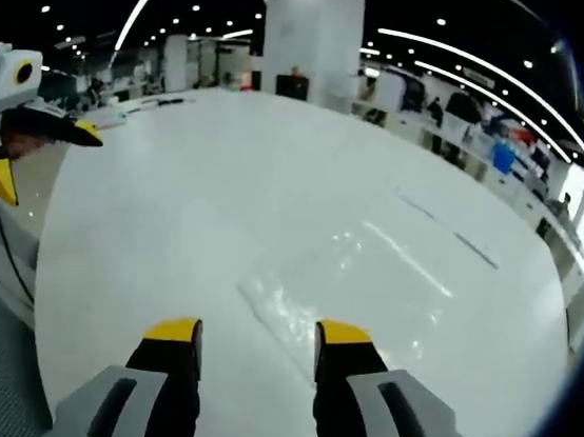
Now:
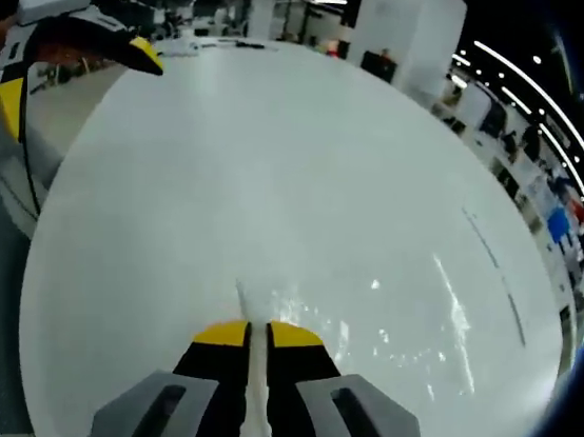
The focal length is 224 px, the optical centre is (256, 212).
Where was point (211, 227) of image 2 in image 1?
[177, 254]
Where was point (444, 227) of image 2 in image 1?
[369, 202]
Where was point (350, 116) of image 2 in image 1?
[268, 142]
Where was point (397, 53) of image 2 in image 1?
[306, 67]
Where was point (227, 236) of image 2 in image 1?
[190, 256]
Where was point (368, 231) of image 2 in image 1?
[298, 224]
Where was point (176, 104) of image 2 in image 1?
[122, 170]
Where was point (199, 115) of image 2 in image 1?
[144, 175]
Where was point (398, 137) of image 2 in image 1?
[314, 146]
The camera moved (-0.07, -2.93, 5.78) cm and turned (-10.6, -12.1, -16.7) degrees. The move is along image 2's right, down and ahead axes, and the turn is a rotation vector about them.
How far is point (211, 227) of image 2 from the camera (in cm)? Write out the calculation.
Same point in image 1: (177, 254)
Lens distortion: small
Without the rotation = (177, 254) rotated by (10.6, 12.1, 16.7) degrees = (225, 195)
Shift in y = 195 - 227 = -32 px
Pixels from centre = 195 - 212 = -17 px
Depth = (focal length × move down - pixels from centre × move ahead) / shift = (224 × (-2.93) - (-17) × 5.78) / (-32) = (-656.32 - (-98.26)) / (-32) = -558.06 / (-32) = 17.4 cm
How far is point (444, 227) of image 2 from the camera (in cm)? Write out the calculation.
Same point in image 1: (369, 202)
Lens distortion: too large to triangulate
Depth ≈ 22.0 cm
